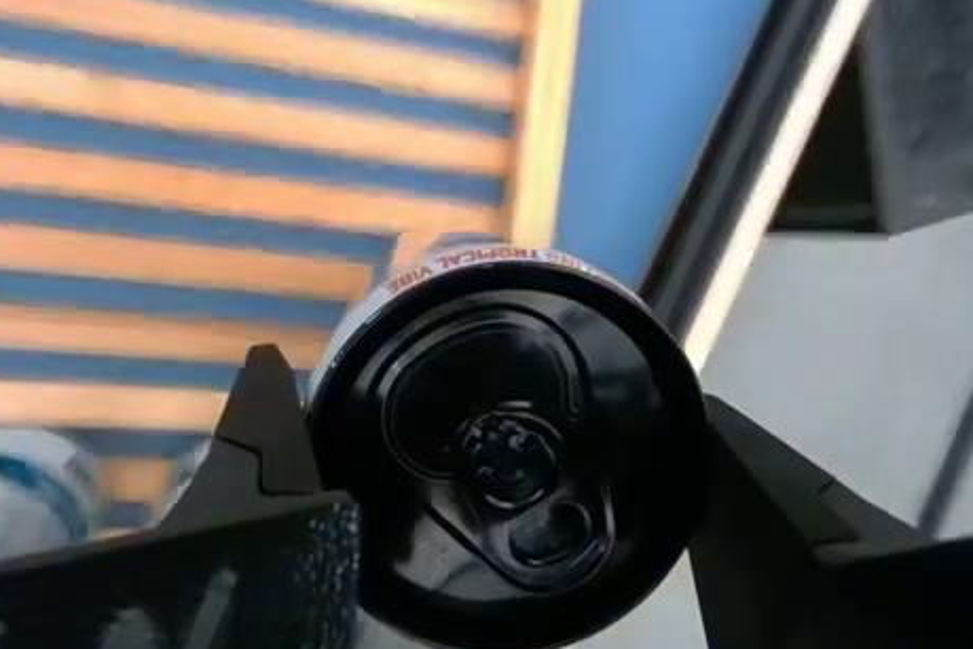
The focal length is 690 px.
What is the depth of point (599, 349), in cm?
9.4
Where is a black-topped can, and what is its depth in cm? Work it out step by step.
Location: (508, 423)
Endpoints: (452, 245), (575, 639)
Size in the image = √((575 − 452)² + (639 − 245)²) = 413 px
True size ≈ 5.9 cm
Depth = focal length × true size ÷ size in the image = 690 × 5.9 ÷ 413 = 9.9 cm
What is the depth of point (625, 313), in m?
0.093
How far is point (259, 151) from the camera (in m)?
0.244
